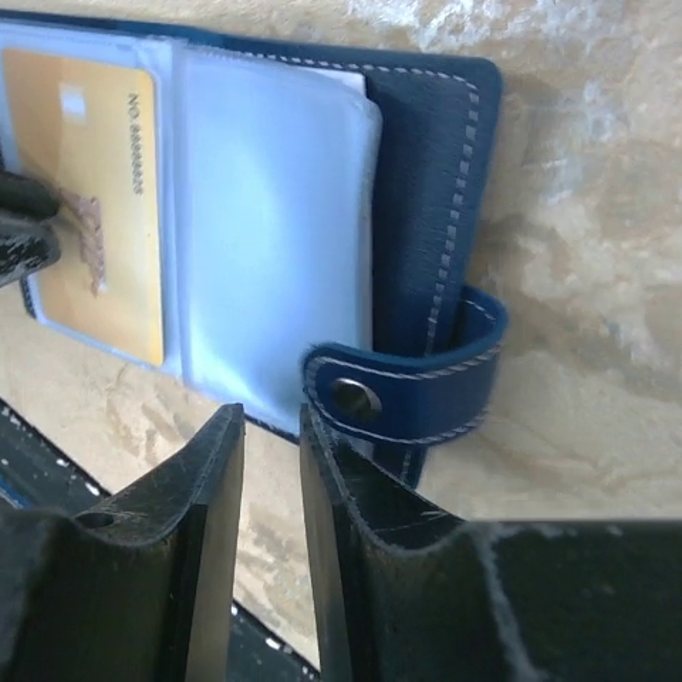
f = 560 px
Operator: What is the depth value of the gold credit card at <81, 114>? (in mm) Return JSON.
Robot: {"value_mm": 148}
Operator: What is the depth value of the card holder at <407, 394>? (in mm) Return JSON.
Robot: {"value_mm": 105}
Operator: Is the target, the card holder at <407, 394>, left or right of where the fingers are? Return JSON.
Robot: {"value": "right"}
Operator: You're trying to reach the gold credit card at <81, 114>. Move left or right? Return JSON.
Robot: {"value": "left"}
